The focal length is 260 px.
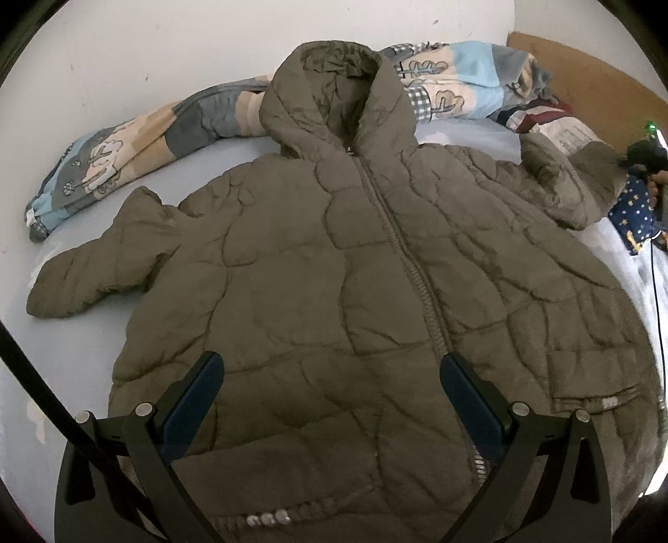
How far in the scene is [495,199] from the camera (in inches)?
10.04

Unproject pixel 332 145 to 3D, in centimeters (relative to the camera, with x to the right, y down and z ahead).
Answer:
(0.1, -19.6, 33.8)

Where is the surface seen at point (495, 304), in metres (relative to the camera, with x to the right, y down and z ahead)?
(0.124, 0.018, 0.165)

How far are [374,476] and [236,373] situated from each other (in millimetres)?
104

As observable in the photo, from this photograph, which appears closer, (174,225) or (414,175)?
(174,225)

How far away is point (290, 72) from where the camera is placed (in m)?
0.307

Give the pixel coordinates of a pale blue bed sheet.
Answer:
(77,355)

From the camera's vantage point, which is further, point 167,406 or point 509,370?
point 509,370

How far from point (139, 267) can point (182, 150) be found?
0.427 m

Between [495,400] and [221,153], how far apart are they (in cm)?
59.5

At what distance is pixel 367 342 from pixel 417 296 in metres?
0.051

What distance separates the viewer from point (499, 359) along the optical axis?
5.47 inches

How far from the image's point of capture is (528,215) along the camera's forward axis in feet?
0.732

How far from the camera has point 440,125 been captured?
19.24 inches

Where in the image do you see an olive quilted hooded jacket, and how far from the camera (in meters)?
(355,272), 0.196 meters

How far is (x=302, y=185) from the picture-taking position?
0.291m

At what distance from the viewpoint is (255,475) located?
108 mm

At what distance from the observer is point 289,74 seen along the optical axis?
308 millimetres

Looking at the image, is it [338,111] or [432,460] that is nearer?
[432,460]
